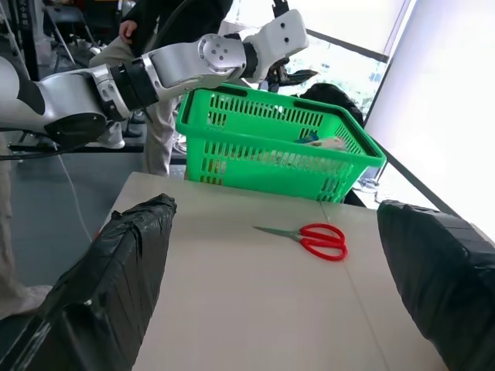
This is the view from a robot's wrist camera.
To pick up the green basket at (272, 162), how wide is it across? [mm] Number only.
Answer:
365
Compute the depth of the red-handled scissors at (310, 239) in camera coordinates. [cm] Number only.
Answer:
48.7
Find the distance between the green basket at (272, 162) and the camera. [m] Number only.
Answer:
0.549
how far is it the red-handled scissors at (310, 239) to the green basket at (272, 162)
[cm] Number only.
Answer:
15.1
